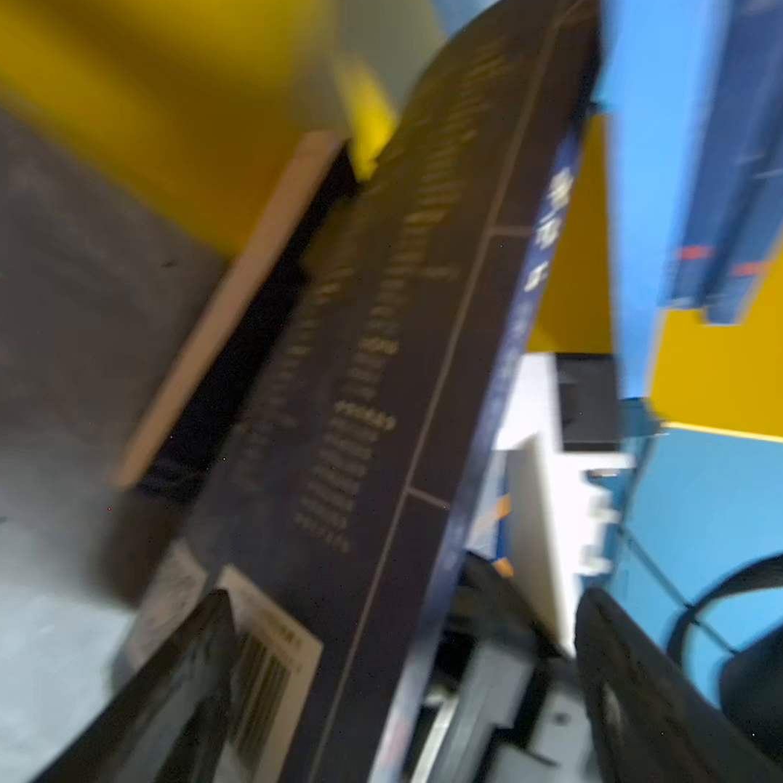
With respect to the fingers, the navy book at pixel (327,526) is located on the left.
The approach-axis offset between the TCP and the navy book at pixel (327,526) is 0.3 in.
